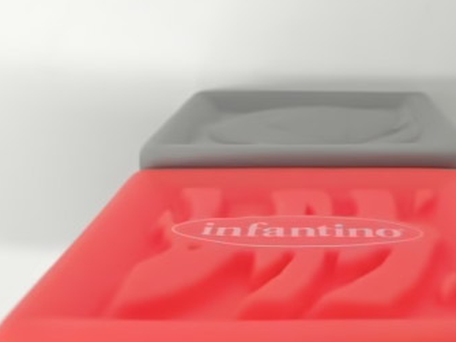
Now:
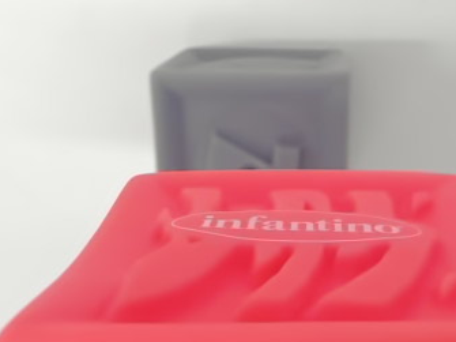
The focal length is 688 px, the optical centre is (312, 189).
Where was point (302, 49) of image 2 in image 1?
[369, 92]
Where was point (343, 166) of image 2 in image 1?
hidden
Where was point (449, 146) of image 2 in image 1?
out of view
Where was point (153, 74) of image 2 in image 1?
[147, 152]
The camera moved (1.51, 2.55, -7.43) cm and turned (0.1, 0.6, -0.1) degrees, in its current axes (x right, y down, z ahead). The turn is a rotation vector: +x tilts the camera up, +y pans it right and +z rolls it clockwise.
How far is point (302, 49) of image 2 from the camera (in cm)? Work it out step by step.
Same point in image 1: (369, 92)
Lens distortion: small
With the camera's turn undone = (369, 92) rotated by (-0.1, -0.6, 0.1) degrees = (362, 93)
Parallax in x = 362 - 302 = 60 px
Pixels from centre = 362 - 312 = 50 px
Depth = (focal length * move right - pixels from centre * move ahead) / parallax = (688 * 1.51 - 50 * (-7.43)) / 60 = (1038.88 - (-371.5)) / 60 = 1410.38 / 60 = 23.5 cm
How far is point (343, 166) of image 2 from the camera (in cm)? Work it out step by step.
Same point in image 1: hidden, so can't triangulate
Depth by eye ~ 19.6 cm
